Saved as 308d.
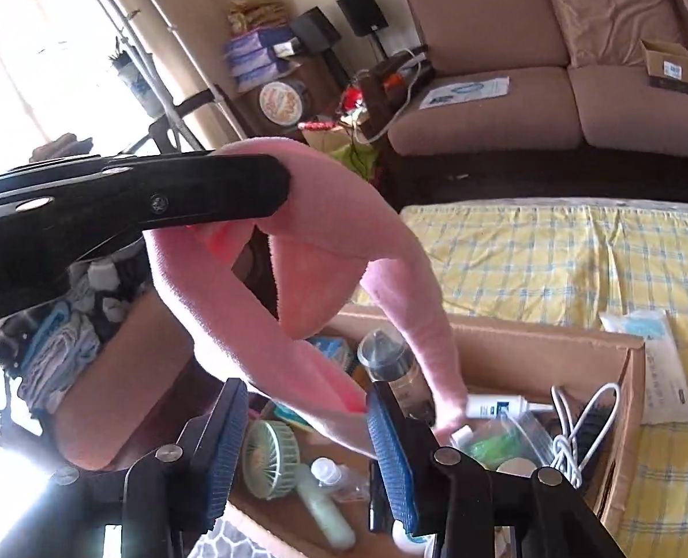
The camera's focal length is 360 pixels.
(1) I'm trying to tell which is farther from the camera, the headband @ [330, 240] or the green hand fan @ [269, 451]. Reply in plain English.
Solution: The green hand fan is deeper.
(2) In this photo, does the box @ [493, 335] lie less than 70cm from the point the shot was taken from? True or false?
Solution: true
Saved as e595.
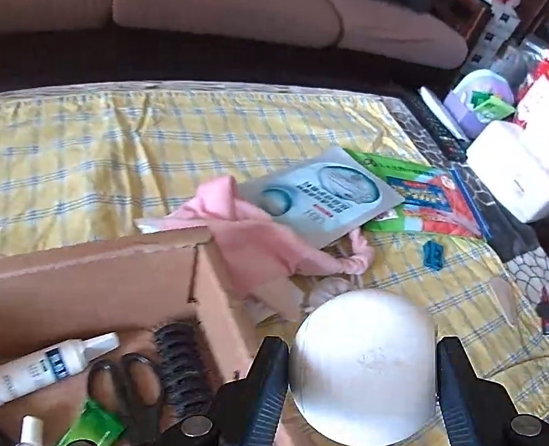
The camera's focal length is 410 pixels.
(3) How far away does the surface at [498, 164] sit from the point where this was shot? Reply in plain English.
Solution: Estimated at 58.7cm.
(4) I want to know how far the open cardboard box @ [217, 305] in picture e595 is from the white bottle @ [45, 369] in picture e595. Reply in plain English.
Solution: My estimate is 12.8cm.
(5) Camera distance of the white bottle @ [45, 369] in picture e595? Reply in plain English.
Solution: I'd say 22.6cm.
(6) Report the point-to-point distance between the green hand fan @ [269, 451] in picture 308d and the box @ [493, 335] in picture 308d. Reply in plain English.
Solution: Estimated: 22.5cm.
